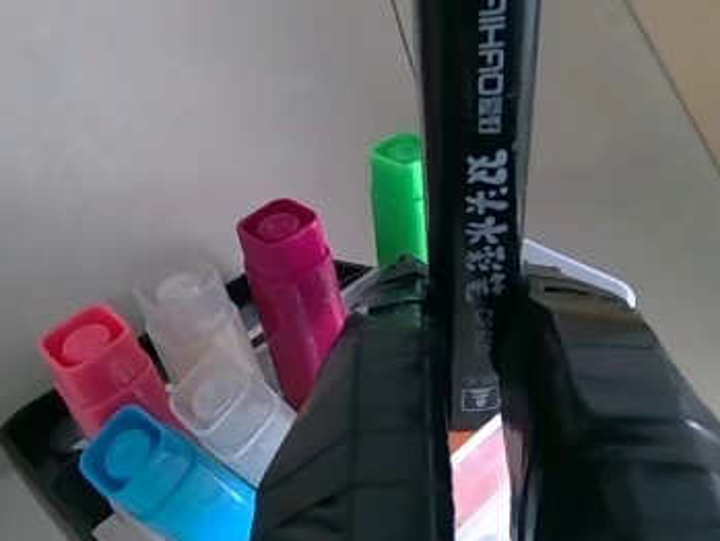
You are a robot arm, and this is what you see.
Input: When you look at this picture and think about how far things are from the camera, which would you say is nearer, the spot at pixel [382, 34] or the spot at pixel [667, 391]?
Output: the spot at pixel [667, 391]
Input: Estimate the camera's range to the spot at pixel [549, 308]. No need to be exact.
Output: about 80 millimeters
Input: Where along the depth axis is the spot at pixel [500, 176], counting from the camera? No need to be exact.
Output: about 78 millimeters
Input: Can you tell me which is farther away, the spot at pixel [403, 230] or the spot at pixel [310, 131]?
Output: the spot at pixel [310, 131]
Input: the depth at the spot at pixel [597, 85]? No need to be exact.
Output: about 276 millimeters
Input: The spot at pixel [403, 230] and the spot at pixel [597, 85]: distance? No need to be exact.
Output: about 192 millimeters
